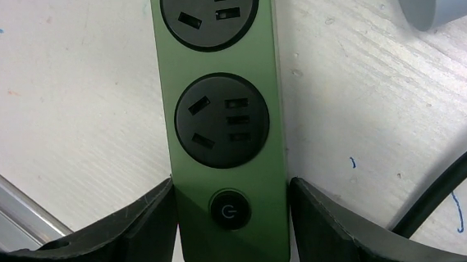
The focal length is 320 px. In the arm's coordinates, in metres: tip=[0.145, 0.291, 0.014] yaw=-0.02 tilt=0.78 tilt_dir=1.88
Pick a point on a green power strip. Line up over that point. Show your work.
Green power strip: pixel (211, 3)
Going straight down, the gripper lands at: (235, 186)
Offset right in the image ≈ -0.001 m
Offset up in the image ≈ 0.074 m
Image right, in the arm's axes = (cos(yaw), sin(yaw)) = (cos(-0.02), sin(-0.02)) = (1.000, -0.020)
Image up, in the arm's axes = (-sin(yaw), cos(yaw)) = (0.020, 1.000)
Move = offset right × image right + offset up × image up = -0.001 × (1.000, -0.020) + 0.074 × (0.020, 1.000) = (0.000, 0.074) m
New position = tip + move = (0.145, 0.291) + (0.000, 0.074) = (0.145, 0.365) m
Length of the move = √(0.000² + 0.074²) = 0.074 m
Lined up already (within 0.02 m)? 0.074 ≥ 0.02, so no
